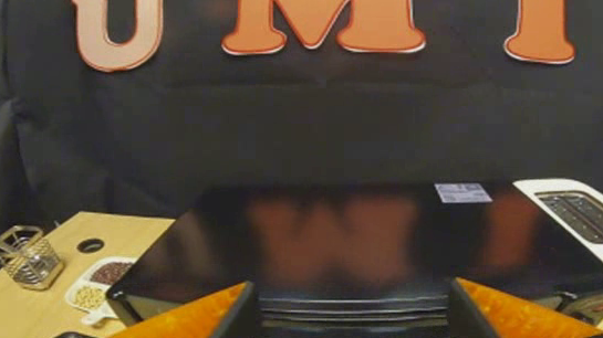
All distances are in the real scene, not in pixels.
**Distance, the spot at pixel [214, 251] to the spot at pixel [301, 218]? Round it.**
8 cm.

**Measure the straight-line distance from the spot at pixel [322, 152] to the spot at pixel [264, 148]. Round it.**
12 cm.

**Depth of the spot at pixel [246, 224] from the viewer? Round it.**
30 cm.

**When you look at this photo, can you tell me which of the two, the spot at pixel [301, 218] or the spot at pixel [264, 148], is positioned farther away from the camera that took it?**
The spot at pixel [264, 148].

